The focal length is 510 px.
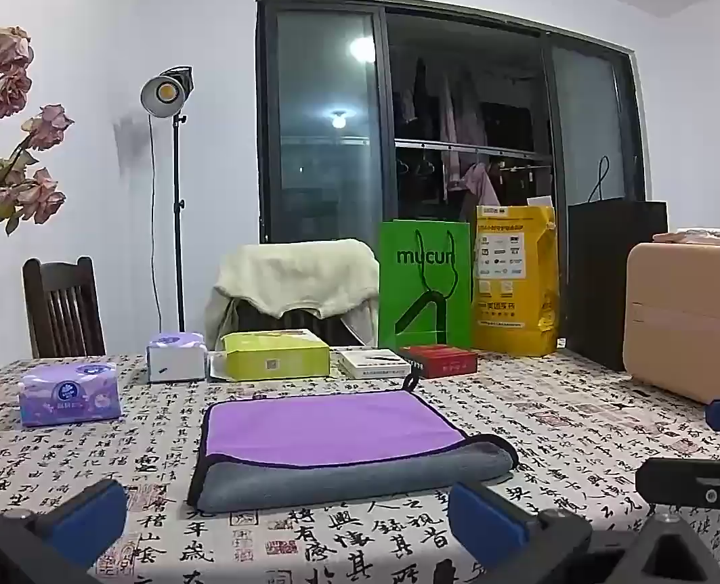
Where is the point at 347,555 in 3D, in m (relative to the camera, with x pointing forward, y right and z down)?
(0.312, -0.005, 0.178)

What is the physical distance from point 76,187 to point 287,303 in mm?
828

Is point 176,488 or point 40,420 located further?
point 40,420

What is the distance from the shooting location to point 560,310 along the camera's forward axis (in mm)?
1165

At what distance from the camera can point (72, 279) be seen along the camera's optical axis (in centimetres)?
129.7

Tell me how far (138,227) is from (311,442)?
1766 mm

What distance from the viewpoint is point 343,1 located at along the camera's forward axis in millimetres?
2384

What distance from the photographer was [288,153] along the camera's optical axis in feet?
8.05

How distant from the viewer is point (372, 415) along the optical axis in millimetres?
609

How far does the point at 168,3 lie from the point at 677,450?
266.3cm

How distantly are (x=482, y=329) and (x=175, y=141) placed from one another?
1557mm

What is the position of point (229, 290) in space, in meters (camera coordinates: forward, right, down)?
(1.663, -0.434, -0.008)

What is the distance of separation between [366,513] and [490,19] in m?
2.90

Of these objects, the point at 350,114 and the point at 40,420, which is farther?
the point at 350,114

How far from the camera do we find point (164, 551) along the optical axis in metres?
0.30

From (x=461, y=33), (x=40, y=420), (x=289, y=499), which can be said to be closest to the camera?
(x=289, y=499)

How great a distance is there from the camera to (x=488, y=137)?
3.35m

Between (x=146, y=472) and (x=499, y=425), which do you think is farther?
(x=499, y=425)

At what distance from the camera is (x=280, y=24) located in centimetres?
237.1

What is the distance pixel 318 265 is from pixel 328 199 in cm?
82.3

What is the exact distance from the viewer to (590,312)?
98.6 centimetres

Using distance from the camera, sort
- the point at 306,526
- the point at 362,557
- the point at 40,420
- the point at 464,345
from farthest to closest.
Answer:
the point at 464,345, the point at 40,420, the point at 306,526, the point at 362,557

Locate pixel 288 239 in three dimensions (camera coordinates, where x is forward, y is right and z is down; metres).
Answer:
(2.492, -0.348, -0.265)
